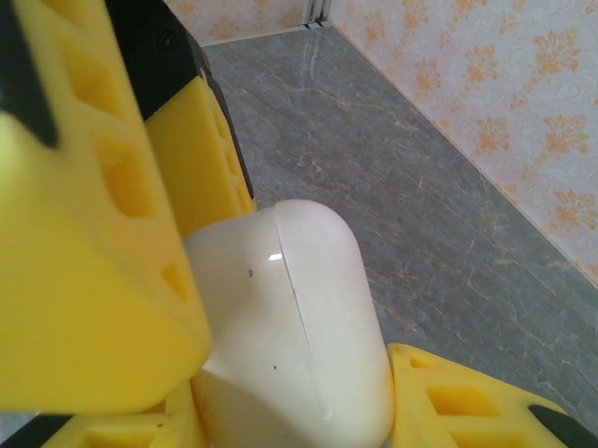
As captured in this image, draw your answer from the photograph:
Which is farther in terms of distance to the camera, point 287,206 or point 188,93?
point 188,93

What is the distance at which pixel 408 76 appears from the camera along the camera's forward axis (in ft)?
2.013

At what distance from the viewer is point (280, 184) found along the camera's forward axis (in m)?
0.460

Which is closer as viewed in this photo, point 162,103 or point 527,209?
point 162,103

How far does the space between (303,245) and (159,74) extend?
7.2 centimetres

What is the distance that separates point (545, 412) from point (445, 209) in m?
0.446

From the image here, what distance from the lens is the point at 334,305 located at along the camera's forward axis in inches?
2.87

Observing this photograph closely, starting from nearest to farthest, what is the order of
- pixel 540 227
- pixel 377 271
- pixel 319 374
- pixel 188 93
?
pixel 319 374 → pixel 188 93 → pixel 377 271 → pixel 540 227

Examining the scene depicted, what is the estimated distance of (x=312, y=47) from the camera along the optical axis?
643 millimetres

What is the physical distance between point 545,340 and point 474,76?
1.157 ft

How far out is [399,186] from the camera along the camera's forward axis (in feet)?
1.599

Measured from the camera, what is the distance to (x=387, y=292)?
1.308 feet

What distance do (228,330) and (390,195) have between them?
429mm

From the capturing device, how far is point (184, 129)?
4.11 inches

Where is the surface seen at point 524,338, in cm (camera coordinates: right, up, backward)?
(24.0, -12.1, -39.2)

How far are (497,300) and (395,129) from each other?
0.275 meters

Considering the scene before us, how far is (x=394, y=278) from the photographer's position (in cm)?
41.0

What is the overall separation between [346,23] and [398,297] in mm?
543

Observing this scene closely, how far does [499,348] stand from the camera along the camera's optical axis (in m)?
0.381

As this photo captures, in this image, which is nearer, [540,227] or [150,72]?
[150,72]

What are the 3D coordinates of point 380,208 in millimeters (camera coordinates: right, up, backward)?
(101, 20, -463)

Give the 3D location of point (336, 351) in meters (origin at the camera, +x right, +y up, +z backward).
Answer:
(0.007, -0.025, -0.072)

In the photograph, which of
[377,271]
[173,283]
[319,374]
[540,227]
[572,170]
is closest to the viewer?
[173,283]
